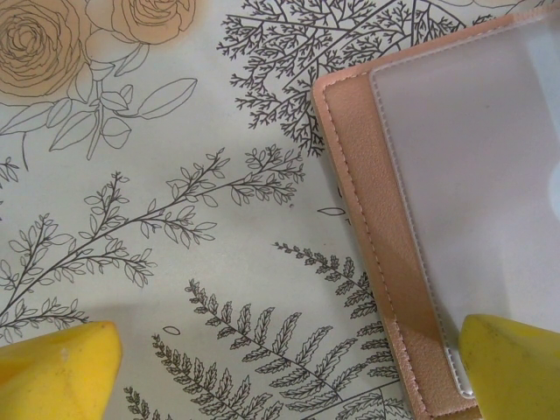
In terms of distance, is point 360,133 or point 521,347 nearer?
point 521,347

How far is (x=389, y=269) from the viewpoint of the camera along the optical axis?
0.097 m

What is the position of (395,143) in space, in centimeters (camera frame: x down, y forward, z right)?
(-2.0, 9.9, 3.3)

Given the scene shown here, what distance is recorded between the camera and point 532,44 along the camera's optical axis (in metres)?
0.099

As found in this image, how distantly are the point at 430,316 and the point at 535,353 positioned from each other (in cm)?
3.0

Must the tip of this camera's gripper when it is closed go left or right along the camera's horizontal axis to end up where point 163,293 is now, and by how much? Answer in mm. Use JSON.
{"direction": "left", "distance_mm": 38}

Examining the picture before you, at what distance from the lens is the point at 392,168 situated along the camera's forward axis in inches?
3.85

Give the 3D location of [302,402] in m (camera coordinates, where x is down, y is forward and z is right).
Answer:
(0.057, 0.100, 0.006)

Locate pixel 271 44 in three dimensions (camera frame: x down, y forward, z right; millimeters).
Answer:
(-50, 103, -3)

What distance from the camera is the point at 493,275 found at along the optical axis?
0.321ft

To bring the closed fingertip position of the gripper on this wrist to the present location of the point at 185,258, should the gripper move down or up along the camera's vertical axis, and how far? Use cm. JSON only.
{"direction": "up", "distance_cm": 2.0}

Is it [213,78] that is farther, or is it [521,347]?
[213,78]

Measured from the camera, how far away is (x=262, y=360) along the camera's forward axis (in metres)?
0.101

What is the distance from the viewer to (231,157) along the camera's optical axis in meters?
0.103

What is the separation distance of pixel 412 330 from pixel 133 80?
0.367ft

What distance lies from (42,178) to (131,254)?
0.122ft

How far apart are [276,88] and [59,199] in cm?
7.5

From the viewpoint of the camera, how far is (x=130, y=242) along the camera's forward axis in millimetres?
103

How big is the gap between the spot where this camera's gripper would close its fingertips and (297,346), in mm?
9

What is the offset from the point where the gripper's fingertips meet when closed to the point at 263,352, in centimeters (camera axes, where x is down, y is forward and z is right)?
(0.8, 0.7, -0.8)

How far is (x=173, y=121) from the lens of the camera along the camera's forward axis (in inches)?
4.08

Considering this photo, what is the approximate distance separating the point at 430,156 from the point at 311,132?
35 mm

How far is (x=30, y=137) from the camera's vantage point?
106 millimetres

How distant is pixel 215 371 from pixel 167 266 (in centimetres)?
3.5

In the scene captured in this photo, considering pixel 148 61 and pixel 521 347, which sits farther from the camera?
pixel 148 61
